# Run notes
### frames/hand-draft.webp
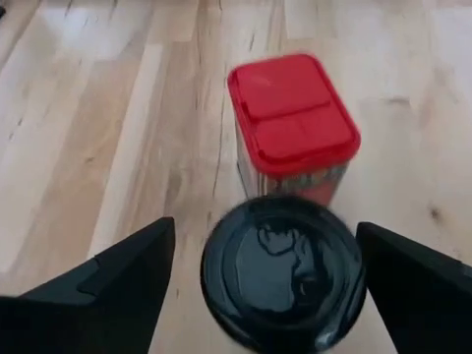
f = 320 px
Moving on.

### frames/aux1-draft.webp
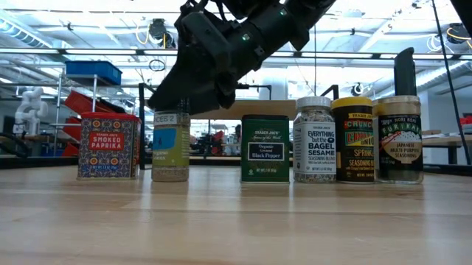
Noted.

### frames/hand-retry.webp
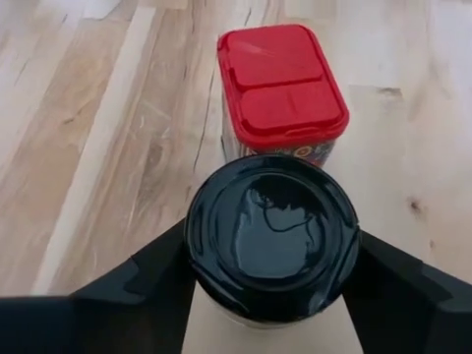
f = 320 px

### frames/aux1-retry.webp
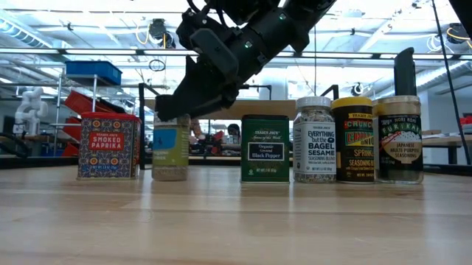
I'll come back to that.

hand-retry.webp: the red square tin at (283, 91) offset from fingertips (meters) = right 0.008 / up 0.044 / forward 0.041
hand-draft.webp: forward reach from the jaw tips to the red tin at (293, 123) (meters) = 0.041
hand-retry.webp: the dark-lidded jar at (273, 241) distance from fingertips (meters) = 0.027
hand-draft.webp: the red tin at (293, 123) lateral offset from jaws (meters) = right 0.014
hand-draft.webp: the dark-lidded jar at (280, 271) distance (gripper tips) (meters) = 0.027
